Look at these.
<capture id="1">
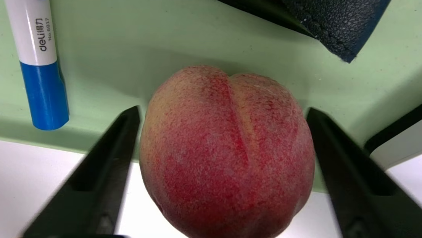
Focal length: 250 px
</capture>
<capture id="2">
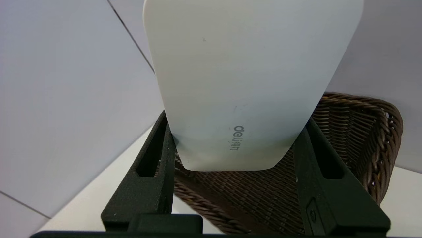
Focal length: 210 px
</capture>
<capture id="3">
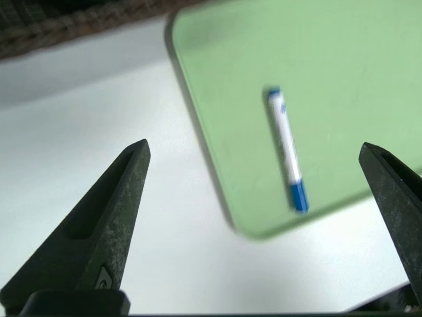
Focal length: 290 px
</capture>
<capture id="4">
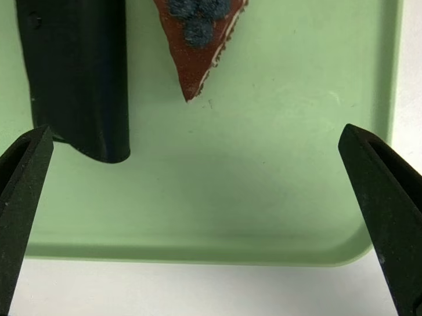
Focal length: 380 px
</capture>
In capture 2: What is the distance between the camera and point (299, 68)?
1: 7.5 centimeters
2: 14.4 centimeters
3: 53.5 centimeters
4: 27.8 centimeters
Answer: 1: 7.5 centimeters
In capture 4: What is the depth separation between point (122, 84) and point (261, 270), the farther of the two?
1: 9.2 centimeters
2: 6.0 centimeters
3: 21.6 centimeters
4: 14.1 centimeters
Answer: 2: 6.0 centimeters
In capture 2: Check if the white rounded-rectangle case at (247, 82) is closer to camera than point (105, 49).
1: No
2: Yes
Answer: 2: Yes
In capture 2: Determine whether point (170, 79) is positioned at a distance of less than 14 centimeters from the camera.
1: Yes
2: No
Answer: 1: Yes
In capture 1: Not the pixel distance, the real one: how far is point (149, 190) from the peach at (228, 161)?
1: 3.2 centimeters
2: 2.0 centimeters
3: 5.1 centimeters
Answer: 1: 3.2 centimeters
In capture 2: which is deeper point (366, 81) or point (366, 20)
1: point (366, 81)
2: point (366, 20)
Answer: 1: point (366, 81)
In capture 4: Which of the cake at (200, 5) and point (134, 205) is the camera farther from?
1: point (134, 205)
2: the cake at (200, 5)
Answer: 1: point (134, 205)
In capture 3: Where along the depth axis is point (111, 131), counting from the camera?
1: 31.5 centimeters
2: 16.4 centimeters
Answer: 1: 31.5 centimeters
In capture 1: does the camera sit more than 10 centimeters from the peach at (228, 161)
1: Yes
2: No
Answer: 2: No
